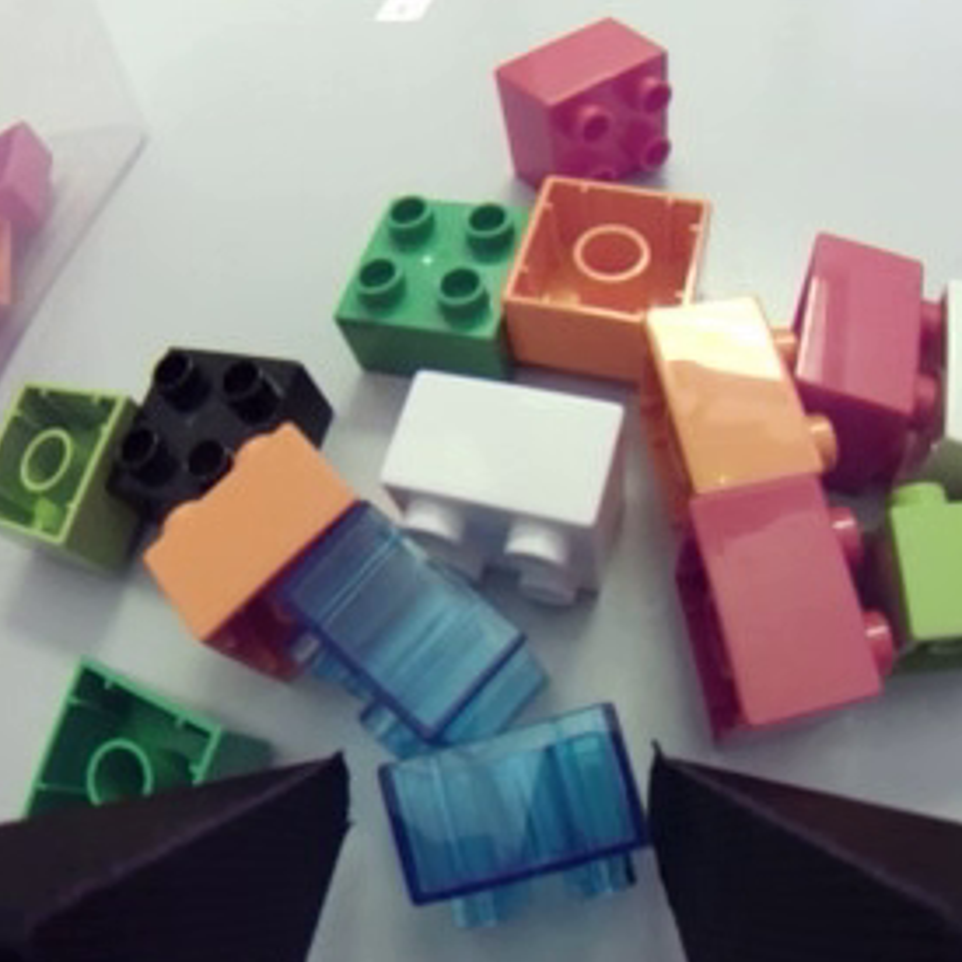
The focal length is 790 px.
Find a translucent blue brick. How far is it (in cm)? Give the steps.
Pixel: (512, 809)
Endpoints: (395, 850), (636, 790)
Span in pixels = √((636 − 395)² + (850 − 790)²) = 248 px
True span ≈ 3.3 cm
Distance = focal length × true span ÷ span in pixels = 790 × 3.3 ÷ 248 = 10.5 cm
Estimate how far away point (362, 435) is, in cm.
15.2
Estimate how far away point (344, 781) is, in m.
0.11
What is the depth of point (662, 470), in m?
0.13
